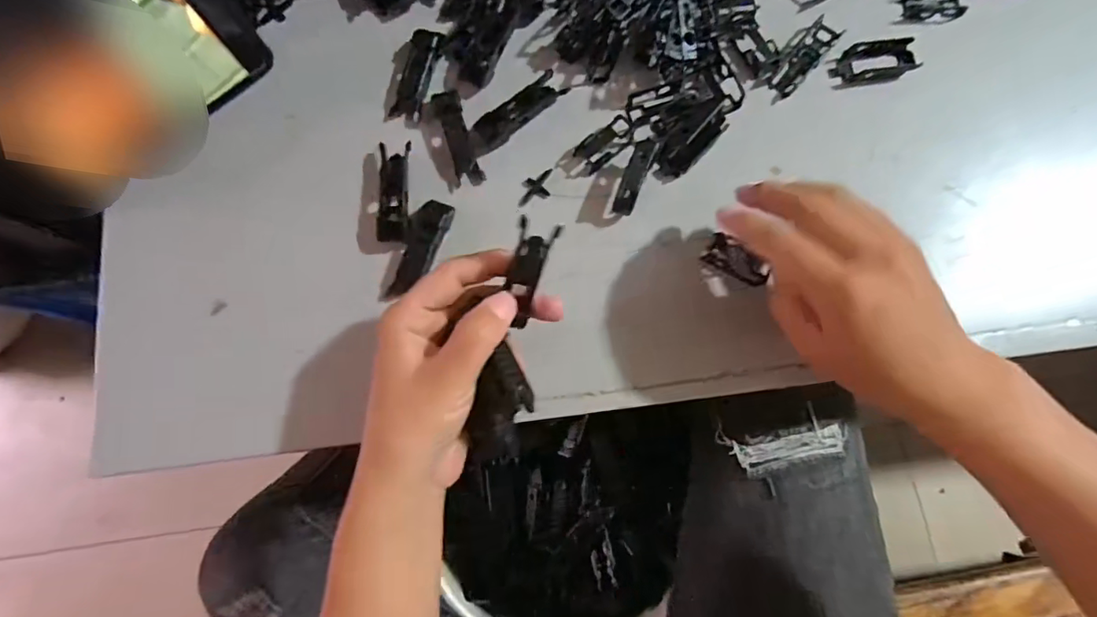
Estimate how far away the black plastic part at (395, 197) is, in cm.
33.4
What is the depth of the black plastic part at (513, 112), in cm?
34.8
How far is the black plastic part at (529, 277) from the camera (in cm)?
26.1
